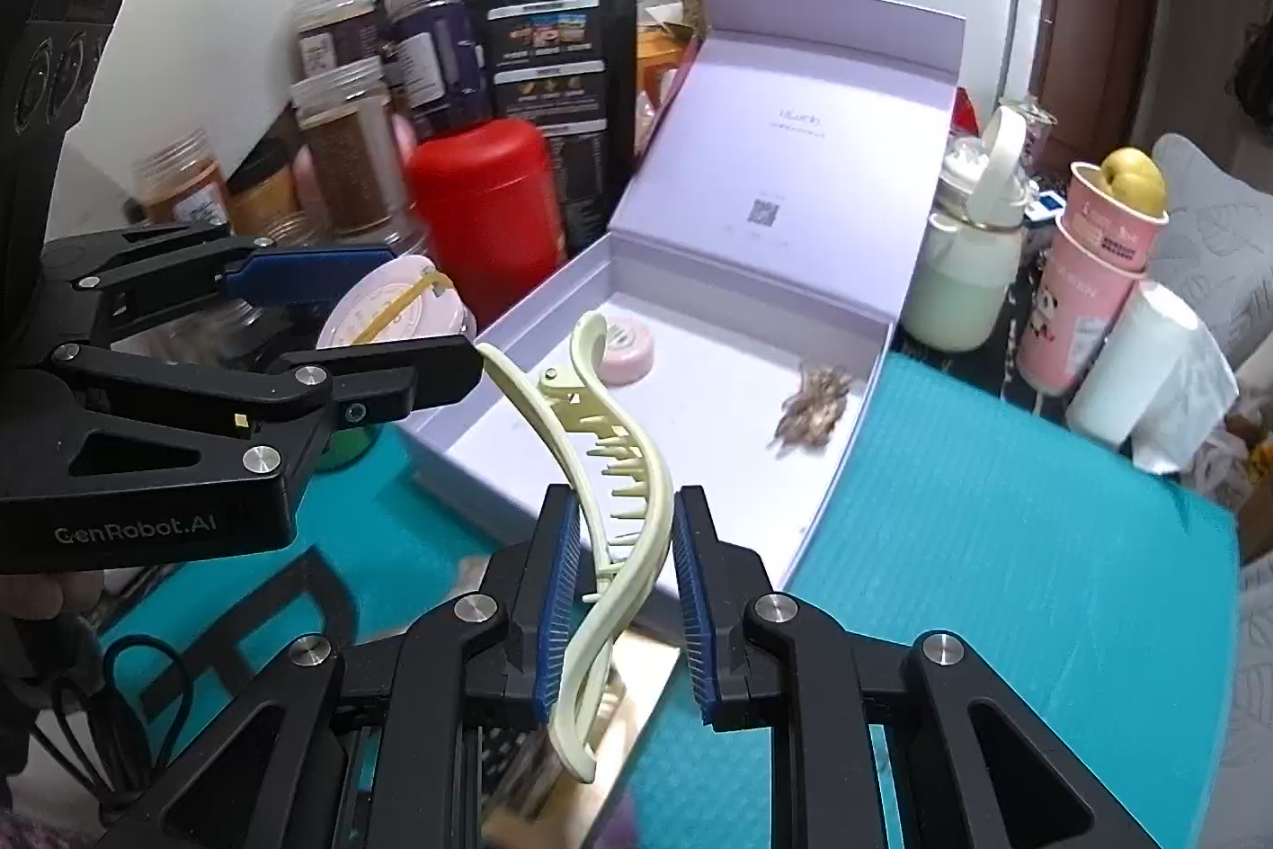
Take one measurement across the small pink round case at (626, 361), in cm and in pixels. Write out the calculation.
Physical size ≈ 4.6 cm
Edges: (621, 385), (635, 321)
Size in the image = √((635 − 621)² + (385 − 321)²) = 66 px
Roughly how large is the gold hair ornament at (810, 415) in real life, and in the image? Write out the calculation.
Physical size ≈ 5.1 cm
Edges: (801, 448), (825, 368)
Size in the image = √((825 − 801)² + (448 − 368)²) = 84 px
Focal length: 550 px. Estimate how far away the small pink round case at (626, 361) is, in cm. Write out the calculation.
Depth = focal length × physical size ÷ size in the image = 550 × 4.6 ÷ 66 = 38.3 cm
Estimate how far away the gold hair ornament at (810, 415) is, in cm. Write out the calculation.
Depth = focal length × physical size ÷ size in the image = 550 × 5.1 ÷ 84 = 33.4 cm
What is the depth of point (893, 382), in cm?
36.3
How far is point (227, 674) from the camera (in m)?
0.213
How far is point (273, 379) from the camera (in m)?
0.094
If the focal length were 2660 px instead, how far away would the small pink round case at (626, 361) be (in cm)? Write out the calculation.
Depth = focal length × physical size ÷ size in the image = 2660 × 4.6 ÷ 66 = 185.4 cm
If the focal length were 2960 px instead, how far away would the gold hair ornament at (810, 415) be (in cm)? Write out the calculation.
Depth = focal length × physical size ÷ size in the image = 2960 × 5.1 ÷ 84 = 179.7 cm
